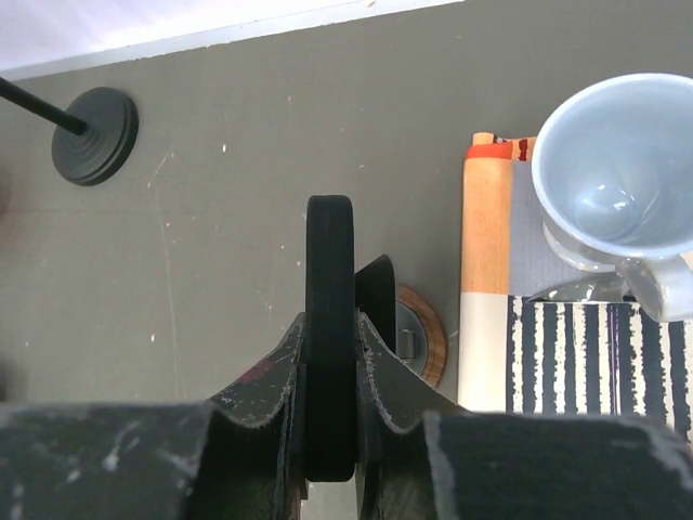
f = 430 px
1. Relative to the mug at pixel [617, 184], how far back does the spot at pixel [373, 30] sit? I need it in cm. Round it. Number only.
12
2. Relative to the spot at pixel [574, 314], how far back does the phone stand at pixel [97, 135] sit? I need it in cm. Round it. Number only.
18
3. Relative to the spot at pixel [435, 271], how far back does the spot at pixel [250, 237] sit? I need it in cm. Round it. Number only.
6
4. What's the camera depth reading for the spot at pixel [461, 191]? I need it in cm. Round it. Number only.
31
5. The spot at pixel [255, 272] — depth? I need it in cm. Round it. Number only.
36
6. Less than 100 cm from the camera: is that where the spot at pixel [67, 141] is? Answer yes or no.
Yes.
